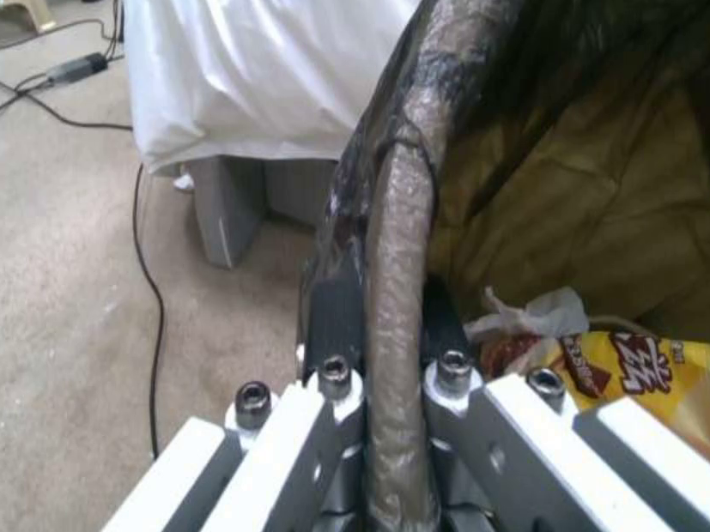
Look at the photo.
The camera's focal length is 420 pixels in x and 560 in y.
Report the depth value at the surface at 31,331.
The scene depth at the surface at 31,331 is 0.618m.

What's the depth of the surface at 115,449 in this frame?
Looking through the camera, the surface at 115,449 is about 0.515m away.

Need to know if the surface at 15,478 is further from the camera than the surface at 106,84. Yes or no?
No

What distance separates the surface at 190,2 from the camera?
The z-distance from the camera to the surface at 190,2 is 0.471m.

Quick one: the surface at 135,463 or the surface at 134,196, which is farther out from the camera?
Comparing the surface at 134,196 with the surface at 135,463, the object at greater depth is the surface at 134,196.

Report the point-to-point distance between the surface at 190,2 and the surface at 134,196.
A straight line from the surface at 190,2 to the surface at 134,196 would be 0.476m long.

